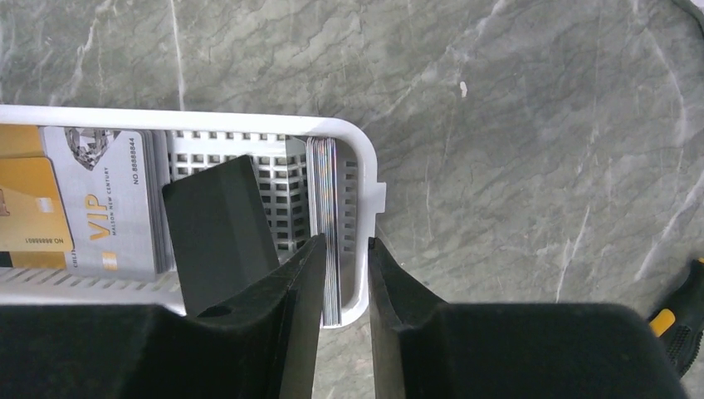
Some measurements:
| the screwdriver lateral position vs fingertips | right 188 mm |
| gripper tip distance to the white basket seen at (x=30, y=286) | 187 mm |
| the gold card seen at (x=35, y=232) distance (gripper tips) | 186 mm |
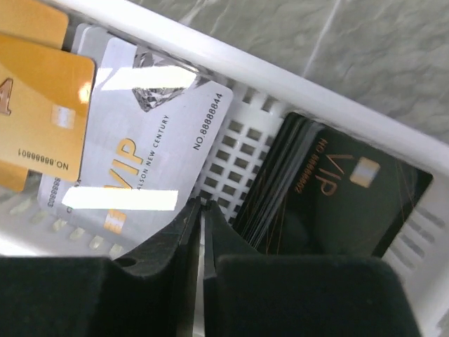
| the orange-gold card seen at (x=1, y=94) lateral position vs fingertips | left 87 mm |
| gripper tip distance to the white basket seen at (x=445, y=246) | 106 mm |
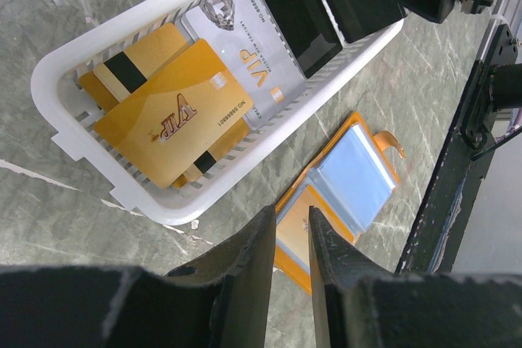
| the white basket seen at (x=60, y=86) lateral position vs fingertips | left 114 mm |
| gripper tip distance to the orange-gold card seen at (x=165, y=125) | 102 mm |
